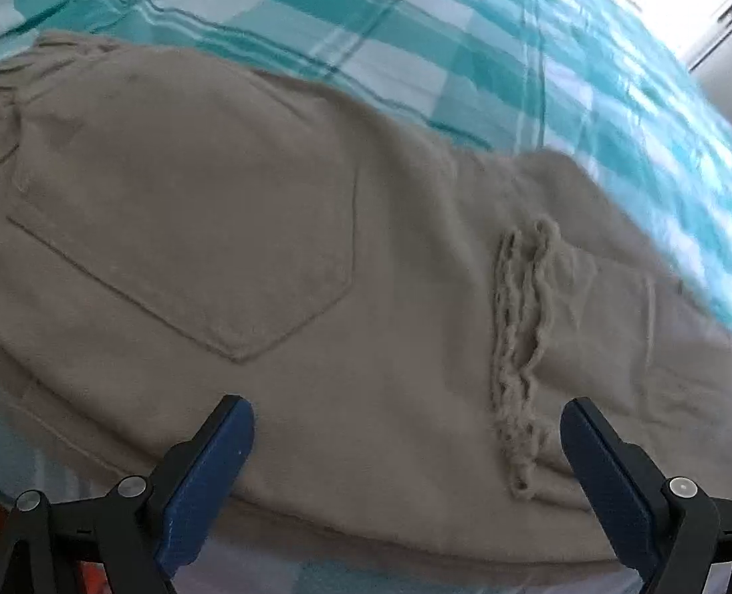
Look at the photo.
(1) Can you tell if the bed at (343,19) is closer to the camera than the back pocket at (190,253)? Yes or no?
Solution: No
